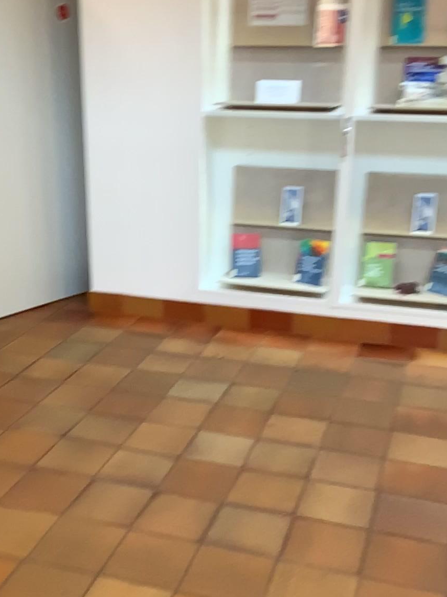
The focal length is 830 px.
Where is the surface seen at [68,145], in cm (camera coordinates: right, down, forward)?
(-90, -88, 481)

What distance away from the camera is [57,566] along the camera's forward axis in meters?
2.49

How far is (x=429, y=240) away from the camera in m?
4.55

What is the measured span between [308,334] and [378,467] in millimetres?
1312

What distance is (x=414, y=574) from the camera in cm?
252

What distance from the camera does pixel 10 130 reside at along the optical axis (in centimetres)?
444

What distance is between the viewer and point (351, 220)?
14.4 ft

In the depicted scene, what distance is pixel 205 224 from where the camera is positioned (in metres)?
4.84

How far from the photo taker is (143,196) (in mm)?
4580

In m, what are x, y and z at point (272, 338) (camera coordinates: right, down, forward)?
(0.25, 0.21, 4.32)

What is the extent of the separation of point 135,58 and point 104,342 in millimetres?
1484

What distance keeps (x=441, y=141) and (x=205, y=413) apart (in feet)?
6.51

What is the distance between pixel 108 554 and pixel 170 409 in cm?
105

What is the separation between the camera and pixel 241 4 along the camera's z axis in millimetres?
4502

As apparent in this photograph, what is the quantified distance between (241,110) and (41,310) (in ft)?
5.14

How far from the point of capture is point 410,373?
13.0 feet

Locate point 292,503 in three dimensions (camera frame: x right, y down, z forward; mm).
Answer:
(237, 705, 2872)
